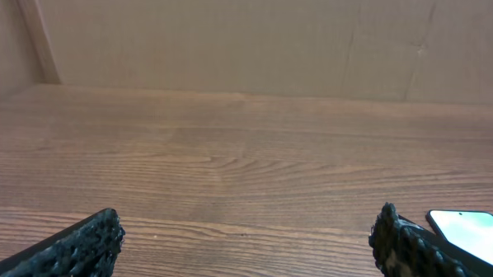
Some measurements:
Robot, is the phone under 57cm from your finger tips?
Yes.

